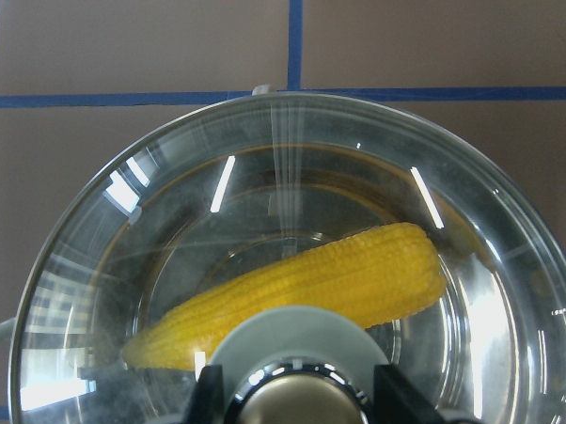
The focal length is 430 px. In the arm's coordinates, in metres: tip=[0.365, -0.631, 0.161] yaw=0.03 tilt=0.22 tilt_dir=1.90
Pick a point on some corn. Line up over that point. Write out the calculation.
Corn: at (376, 276)
Spot straight below the gripper: (300, 386)
Gap right in the image ≈ 0.039 m
Gap up in the image ≈ 0.040 m
Image right, in the arm's axes = (cos(yaw), sin(yaw)) = (cos(0.03), sin(0.03)) = (1.000, 0.030)
Image up, in the arm's axes = (-sin(yaw), cos(yaw)) = (-0.030, 1.000)
Move = gap right × image right + gap up × image up = 0.039 × (1.000, 0.030) + 0.040 × (-0.030, 1.000) = (0.038, 0.041) m
Target = tip + move = (0.365, -0.631) + (0.038, 0.041) = (0.403, -0.590) m
Length of the move = √(0.038² + 0.041²) = 0.056 m
Lined up to begin with (within 0.02 m)? 0.056 ≥ 0.02, so no
